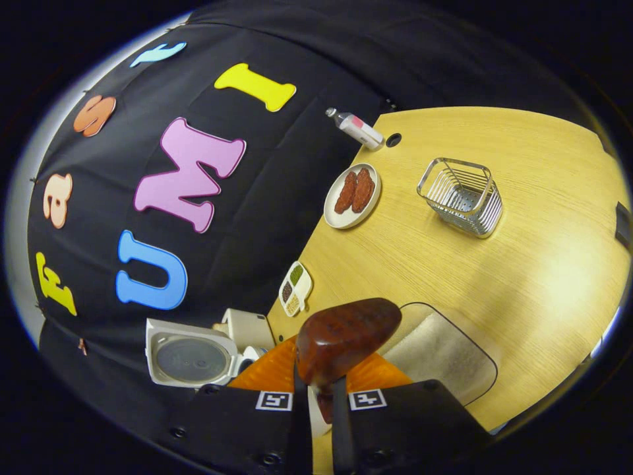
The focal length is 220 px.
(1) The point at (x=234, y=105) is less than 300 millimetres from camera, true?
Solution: No
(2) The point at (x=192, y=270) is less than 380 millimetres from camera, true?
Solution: No
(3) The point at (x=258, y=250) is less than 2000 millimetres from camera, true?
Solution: Yes
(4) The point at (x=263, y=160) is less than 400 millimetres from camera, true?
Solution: No
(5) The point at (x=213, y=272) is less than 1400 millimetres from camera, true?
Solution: Yes
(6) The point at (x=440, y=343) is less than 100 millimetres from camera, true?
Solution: No
